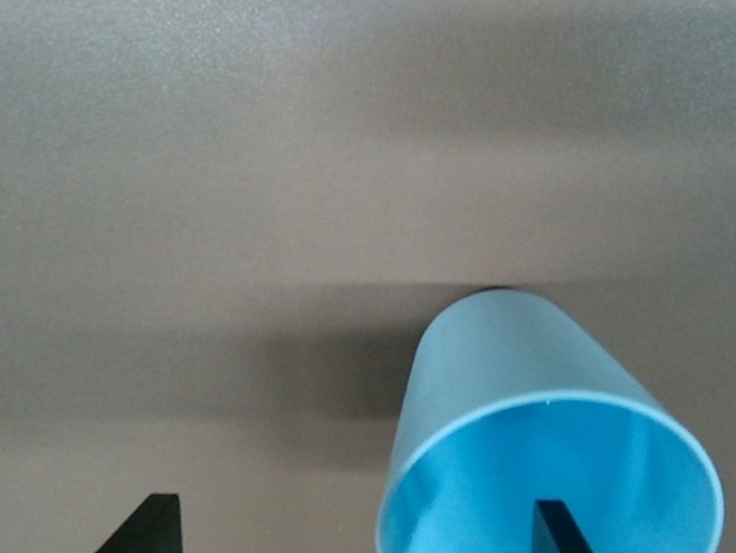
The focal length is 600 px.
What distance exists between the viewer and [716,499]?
0.125 meters

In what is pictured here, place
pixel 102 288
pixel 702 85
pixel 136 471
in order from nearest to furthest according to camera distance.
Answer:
1. pixel 702 85
2. pixel 102 288
3. pixel 136 471

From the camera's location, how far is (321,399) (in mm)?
215

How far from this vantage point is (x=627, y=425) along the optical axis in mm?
171

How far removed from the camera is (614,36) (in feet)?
0.549

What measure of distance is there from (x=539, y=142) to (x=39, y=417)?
0.664ft

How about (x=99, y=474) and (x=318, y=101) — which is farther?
(x=99, y=474)

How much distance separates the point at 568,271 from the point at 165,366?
0.468 feet

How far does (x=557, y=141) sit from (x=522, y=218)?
0.025 m

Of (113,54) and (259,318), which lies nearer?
(113,54)

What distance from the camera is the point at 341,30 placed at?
0.172 m

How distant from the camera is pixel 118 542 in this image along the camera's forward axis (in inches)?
4.86

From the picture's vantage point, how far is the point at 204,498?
0.234 meters

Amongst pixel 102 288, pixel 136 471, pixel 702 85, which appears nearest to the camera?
pixel 702 85

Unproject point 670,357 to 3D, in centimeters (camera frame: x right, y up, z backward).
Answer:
(10.5, -2.8, -20.0)

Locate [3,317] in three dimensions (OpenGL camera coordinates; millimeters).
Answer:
(-126, -14, -211)

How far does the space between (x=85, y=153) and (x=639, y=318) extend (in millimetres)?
185

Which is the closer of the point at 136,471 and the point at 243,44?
the point at 243,44

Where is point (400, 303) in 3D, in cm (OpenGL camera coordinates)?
(1.1, -0.9, -20.0)

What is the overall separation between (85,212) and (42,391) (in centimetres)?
7.3

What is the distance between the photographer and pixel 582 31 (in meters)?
0.167

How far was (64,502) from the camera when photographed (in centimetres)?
23.9

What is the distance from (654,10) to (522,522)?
15.2cm
